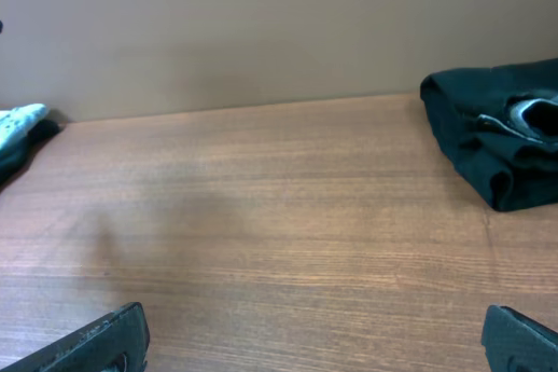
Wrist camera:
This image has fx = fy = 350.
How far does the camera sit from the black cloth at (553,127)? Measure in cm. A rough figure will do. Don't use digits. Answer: thirty-two centimetres
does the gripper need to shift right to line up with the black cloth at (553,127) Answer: yes
